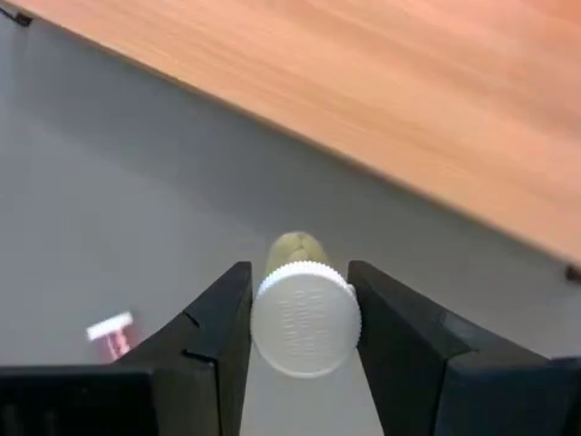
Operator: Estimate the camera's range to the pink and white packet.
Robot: 245 millimetres
